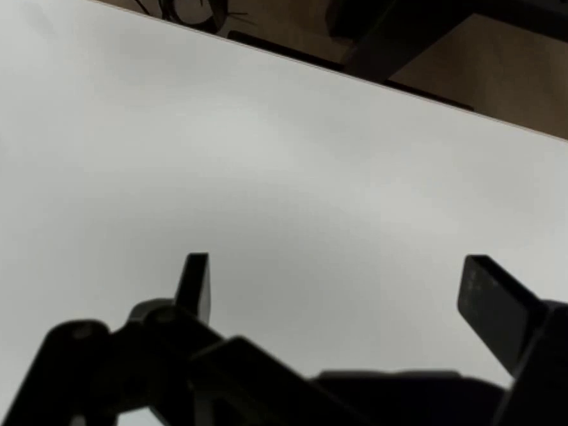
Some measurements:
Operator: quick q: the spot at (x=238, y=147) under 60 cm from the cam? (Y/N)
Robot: Y
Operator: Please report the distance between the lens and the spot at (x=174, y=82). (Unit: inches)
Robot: about 16.3 in
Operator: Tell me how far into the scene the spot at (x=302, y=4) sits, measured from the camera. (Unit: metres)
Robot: about 1.239 m
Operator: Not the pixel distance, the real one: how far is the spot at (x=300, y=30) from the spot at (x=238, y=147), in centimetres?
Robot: about 92.2 cm
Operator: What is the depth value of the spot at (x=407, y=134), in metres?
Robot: about 0.428 m
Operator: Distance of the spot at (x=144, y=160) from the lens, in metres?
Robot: about 0.419 m
